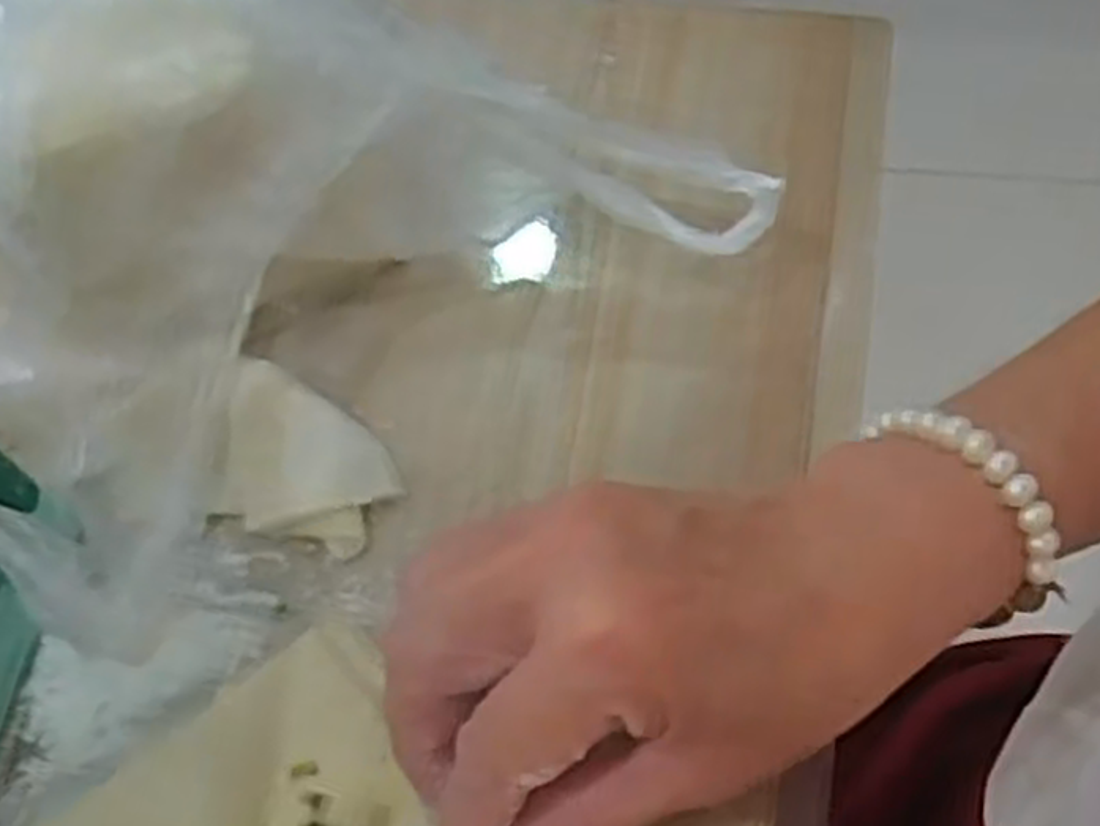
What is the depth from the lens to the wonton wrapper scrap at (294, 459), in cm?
33.0
